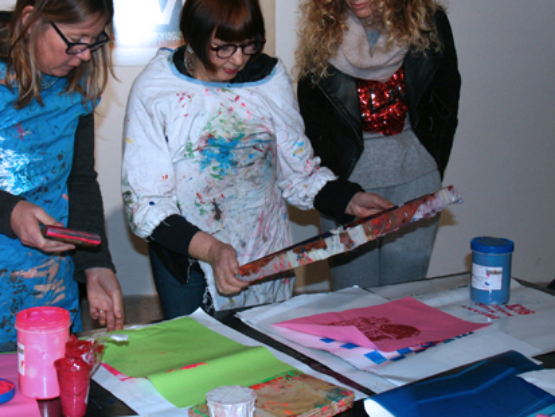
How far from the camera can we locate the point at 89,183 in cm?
176

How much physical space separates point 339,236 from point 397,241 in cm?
58

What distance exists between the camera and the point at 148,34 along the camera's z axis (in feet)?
11.3

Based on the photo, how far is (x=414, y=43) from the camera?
210 cm

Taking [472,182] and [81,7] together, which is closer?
[81,7]

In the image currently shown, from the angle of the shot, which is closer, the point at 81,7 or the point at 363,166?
the point at 81,7

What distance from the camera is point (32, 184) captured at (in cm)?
159

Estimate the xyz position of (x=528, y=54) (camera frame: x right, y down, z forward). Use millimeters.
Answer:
(1320, -817, 3936)

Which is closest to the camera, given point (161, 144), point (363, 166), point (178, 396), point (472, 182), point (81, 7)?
point (178, 396)

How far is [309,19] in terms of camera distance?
219cm

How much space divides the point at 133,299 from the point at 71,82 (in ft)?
7.43

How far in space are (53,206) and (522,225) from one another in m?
3.08

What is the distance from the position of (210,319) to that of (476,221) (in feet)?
8.98

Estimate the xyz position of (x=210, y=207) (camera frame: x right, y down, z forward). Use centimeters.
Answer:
(-17, 0, 181)

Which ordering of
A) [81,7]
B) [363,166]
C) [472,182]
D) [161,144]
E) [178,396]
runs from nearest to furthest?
[178,396] < [81,7] < [161,144] < [363,166] < [472,182]

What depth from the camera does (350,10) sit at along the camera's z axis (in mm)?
2160

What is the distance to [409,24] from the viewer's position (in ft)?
6.84

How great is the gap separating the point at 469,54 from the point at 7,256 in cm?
295

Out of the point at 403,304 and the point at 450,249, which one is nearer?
the point at 403,304

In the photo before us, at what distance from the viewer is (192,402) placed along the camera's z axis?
119cm

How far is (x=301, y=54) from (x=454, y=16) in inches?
74.0

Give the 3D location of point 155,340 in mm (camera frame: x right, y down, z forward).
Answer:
(-242, 259, 1445)

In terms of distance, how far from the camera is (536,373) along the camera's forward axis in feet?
4.38
